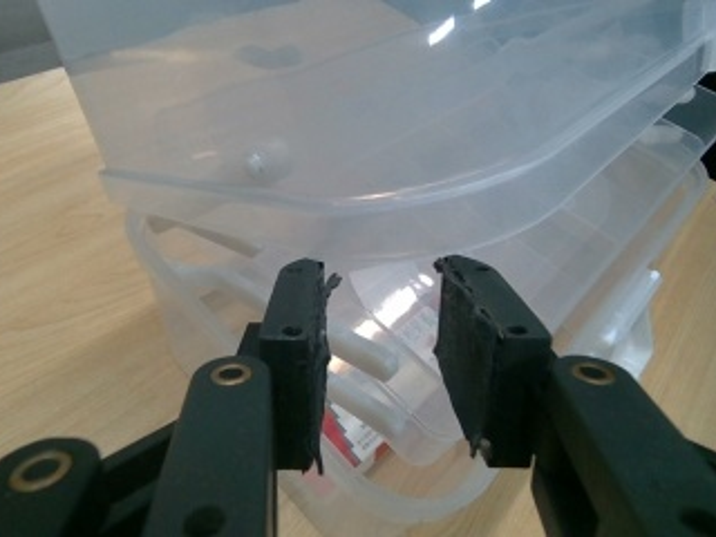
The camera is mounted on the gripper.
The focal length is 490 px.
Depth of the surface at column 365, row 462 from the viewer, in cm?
The depth is 24.8 centimetres.
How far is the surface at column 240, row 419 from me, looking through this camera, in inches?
Maybe 2.4 inches.
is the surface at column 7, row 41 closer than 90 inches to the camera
Yep
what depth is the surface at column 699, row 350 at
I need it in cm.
Around 36.3 centimetres.
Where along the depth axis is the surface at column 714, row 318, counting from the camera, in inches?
The depth is 15.2 inches.
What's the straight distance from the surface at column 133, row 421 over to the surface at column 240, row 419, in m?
Around 0.224 metres, point to point.
